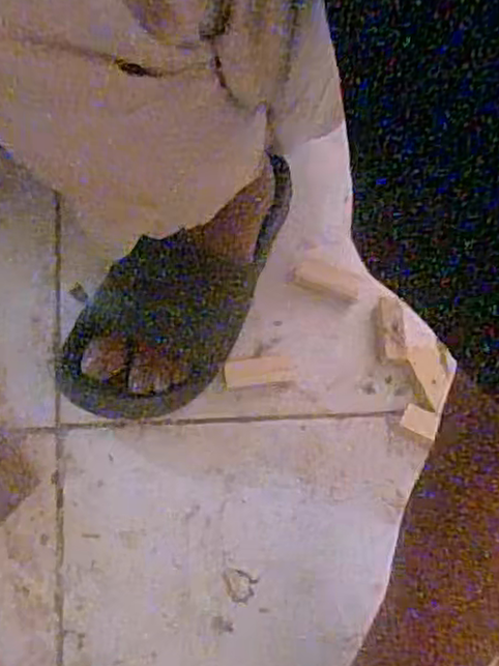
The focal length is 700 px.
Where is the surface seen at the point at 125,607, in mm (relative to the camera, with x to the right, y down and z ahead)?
(-87, 194, 475)

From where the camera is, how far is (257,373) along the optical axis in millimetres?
551

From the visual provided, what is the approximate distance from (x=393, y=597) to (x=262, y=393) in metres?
0.206

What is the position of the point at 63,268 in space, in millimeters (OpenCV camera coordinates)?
(-152, -52, 563)

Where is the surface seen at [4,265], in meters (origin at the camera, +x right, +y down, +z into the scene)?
(-0.203, -0.056, 0.565)

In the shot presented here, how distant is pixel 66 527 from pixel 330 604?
7.69 inches

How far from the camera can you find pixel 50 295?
0.556m

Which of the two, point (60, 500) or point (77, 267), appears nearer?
point (60, 500)

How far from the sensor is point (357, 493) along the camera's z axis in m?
0.521

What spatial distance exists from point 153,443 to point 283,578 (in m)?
0.135

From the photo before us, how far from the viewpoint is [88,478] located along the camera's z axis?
50.1 cm

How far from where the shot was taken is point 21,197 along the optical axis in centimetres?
58.2

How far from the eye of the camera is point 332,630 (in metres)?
0.477

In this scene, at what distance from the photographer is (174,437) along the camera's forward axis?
52.0 centimetres

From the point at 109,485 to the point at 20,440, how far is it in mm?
75

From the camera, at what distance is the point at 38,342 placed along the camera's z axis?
0.540m

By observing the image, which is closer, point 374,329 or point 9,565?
point 9,565

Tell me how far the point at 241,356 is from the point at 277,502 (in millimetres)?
117

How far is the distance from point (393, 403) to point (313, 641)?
184 mm

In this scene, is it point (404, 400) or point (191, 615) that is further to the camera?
point (404, 400)

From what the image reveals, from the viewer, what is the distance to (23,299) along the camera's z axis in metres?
0.555
